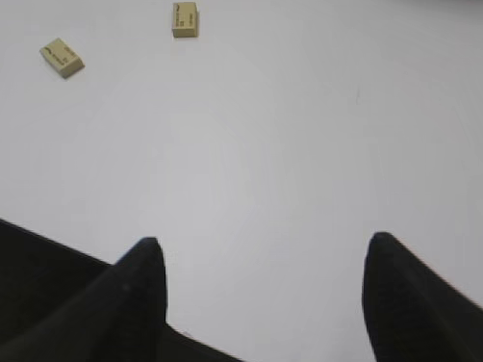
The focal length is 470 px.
How much further along its pointing direction must the tool tip go to reach the level of the yellow eraser near (57, 54)? (in centimetres) A rough figure will do. Return JSON. Answer: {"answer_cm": 32}
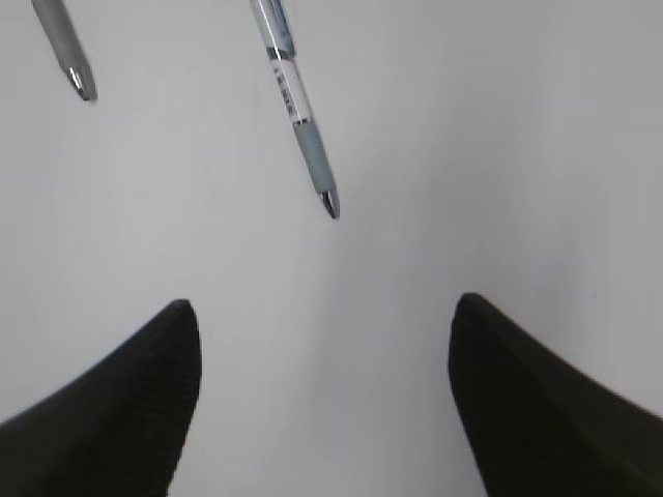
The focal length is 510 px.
How much further along its pointing direction must the tool tip go to reach the level of the pen near (60, 36)? (in centimetres) A rough figure will do. Return JSON. Answer: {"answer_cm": 17}
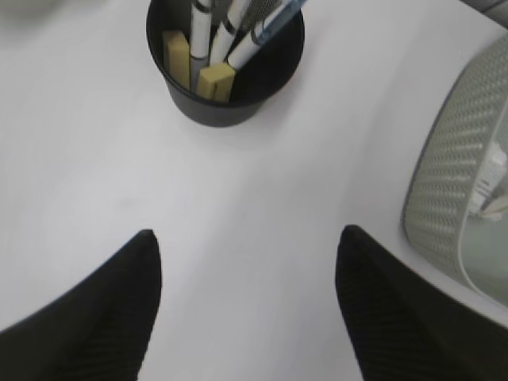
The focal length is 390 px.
How much further along its pointing direction must the tool tip go to reach the level of the yellow eraser near (216, 81)? (in centimetres) A rough figure will do. Return JSON. Answer: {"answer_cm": 15}
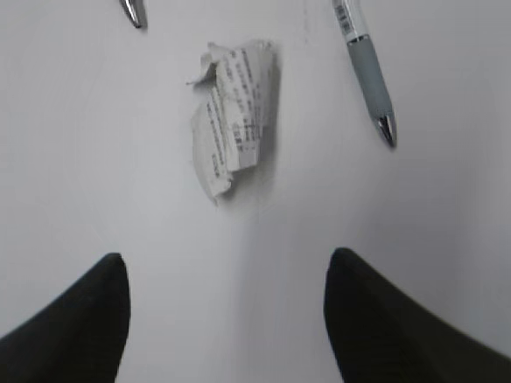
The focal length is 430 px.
How much further along its pointing direction must the tool tip go to reach the level of the pen near (358, 54)? (in centimetres) A rough figure will do. Return JSON. Answer: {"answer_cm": 12}
